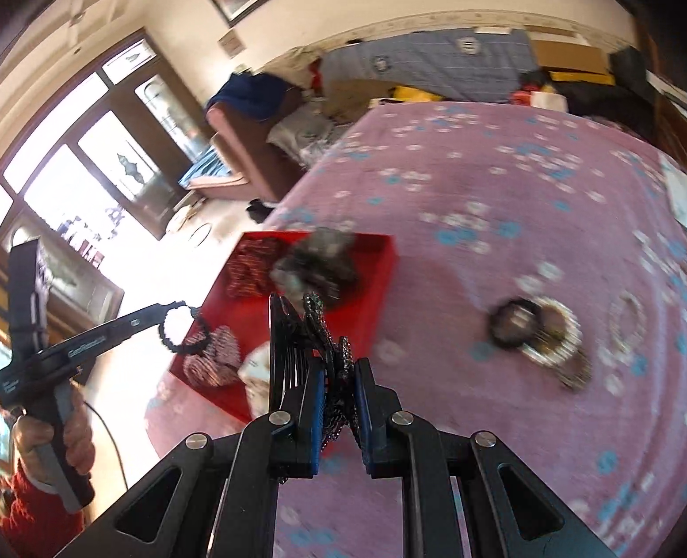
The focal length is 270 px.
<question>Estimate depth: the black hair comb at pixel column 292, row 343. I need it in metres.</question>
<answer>around 0.131 metres</answer>
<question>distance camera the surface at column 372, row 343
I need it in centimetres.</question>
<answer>around 26.5 centimetres</answer>
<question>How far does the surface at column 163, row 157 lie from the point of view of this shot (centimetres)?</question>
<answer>around 262.9 centimetres</answer>
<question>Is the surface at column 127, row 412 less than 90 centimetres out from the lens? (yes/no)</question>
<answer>no</answer>
